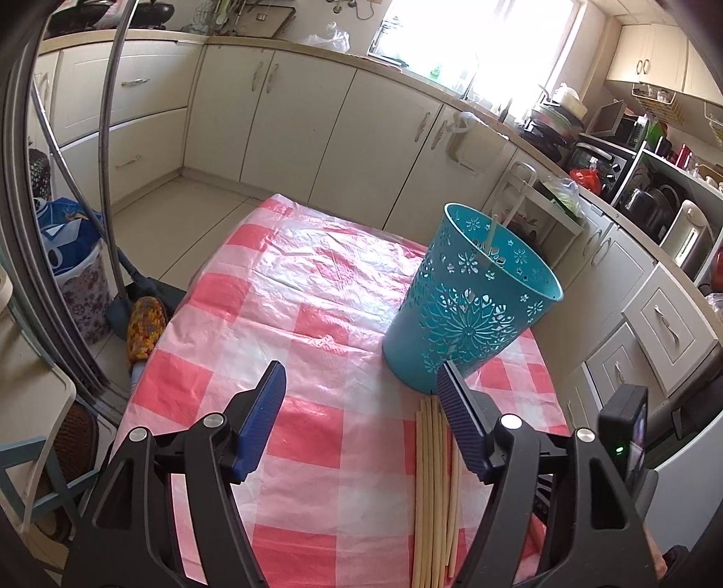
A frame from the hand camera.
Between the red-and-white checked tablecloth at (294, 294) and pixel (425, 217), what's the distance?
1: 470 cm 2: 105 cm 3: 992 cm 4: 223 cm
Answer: 2
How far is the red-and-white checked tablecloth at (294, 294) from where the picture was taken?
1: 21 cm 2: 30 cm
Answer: 2
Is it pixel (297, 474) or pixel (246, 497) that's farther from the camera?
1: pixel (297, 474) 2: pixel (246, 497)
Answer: 1
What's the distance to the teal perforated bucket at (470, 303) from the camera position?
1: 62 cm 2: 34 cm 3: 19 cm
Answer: 3
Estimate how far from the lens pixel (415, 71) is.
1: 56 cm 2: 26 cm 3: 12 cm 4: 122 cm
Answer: 4
